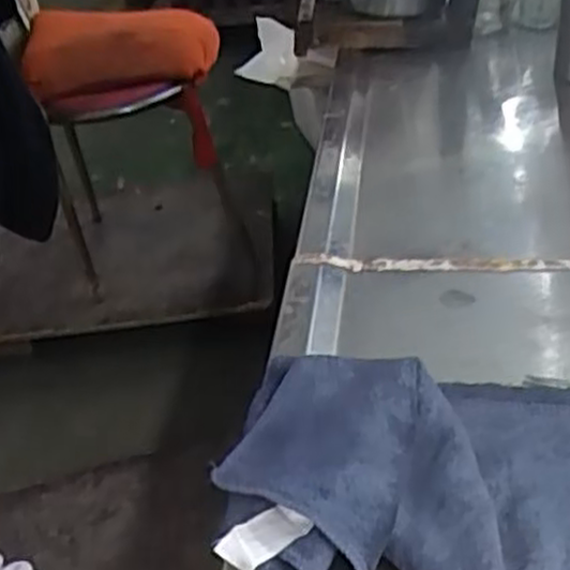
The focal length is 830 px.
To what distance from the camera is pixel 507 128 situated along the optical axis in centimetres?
83.9

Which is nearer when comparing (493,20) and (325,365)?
(325,365)

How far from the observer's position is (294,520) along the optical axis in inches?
15.77

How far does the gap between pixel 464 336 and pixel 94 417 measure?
1.25 metres

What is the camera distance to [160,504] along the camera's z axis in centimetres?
122.9

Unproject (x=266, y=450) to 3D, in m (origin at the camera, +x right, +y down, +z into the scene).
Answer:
(-0.010, 0.091, 0.452)

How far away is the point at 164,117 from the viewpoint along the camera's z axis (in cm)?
249.7

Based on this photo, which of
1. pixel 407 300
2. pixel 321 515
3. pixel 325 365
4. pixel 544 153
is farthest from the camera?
pixel 544 153

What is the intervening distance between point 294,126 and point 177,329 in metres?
1.08

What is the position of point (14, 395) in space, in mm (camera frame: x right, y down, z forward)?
(-557, 230, 1720)

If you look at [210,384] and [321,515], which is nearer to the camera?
[321,515]

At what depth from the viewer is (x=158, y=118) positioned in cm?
248.3

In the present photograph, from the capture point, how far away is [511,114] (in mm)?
863

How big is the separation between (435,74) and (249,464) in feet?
2.11

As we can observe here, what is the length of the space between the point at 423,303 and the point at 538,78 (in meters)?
0.54

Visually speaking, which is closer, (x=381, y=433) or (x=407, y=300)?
(x=381, y=433)

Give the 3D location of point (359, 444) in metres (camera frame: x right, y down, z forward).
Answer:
(0.038, 0.081, 0.416)

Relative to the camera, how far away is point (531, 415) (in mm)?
479

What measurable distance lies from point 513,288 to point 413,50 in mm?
535

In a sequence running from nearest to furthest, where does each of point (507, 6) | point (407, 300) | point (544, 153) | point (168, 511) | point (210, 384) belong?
point (407, 300) → point (544, 153) → point (507, 6) → point (168, 511) → point (210, 384)

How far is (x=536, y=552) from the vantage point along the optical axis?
380 mm

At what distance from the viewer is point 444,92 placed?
94.4 centimetres
